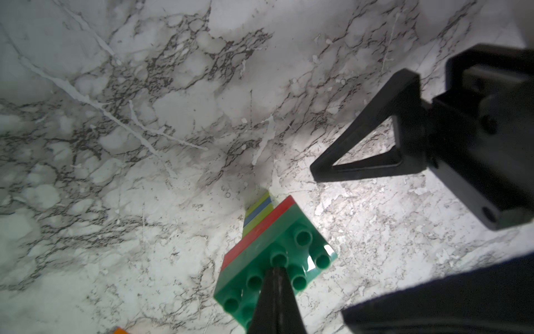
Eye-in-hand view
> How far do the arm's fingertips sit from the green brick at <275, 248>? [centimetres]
1.5 cm.
